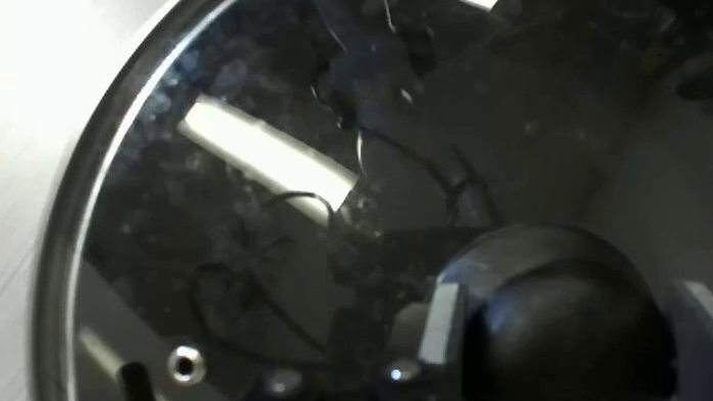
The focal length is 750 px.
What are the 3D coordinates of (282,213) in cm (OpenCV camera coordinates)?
(-1.9, 0.3, 19.8)

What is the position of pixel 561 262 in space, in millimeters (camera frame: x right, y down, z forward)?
(44, 13, 156)

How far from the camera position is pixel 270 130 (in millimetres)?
201

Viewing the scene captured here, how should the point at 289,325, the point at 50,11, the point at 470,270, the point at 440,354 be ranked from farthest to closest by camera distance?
the point at 50,11, the point at 289,325, the point at 470,270, the point at 440,354

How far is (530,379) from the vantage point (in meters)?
0.147

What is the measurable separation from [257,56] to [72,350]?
90 mm

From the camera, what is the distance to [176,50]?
0.205 meters

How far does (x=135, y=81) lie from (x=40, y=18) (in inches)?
5.99

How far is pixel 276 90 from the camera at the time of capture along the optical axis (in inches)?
7.98

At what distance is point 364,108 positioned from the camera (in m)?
0.202

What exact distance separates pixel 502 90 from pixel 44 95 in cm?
21.0

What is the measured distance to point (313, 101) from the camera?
0.663 ft

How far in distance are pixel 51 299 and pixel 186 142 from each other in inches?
2.10

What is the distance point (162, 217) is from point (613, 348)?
118 millimetres

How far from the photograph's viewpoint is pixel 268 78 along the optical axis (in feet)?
0.667

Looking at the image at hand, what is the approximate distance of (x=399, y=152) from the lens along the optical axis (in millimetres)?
200

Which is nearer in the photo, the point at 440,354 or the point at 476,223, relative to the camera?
the point at 440,354

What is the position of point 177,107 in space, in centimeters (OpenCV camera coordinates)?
(-4.6, -2.4, 20.3)

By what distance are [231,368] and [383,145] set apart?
7.1 cm

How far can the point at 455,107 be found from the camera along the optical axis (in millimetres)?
201

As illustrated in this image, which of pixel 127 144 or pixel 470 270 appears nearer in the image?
pixel 470 270

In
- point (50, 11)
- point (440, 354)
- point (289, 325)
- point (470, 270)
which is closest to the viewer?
point (440, 354)

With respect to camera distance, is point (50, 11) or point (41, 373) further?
point (50, 11)
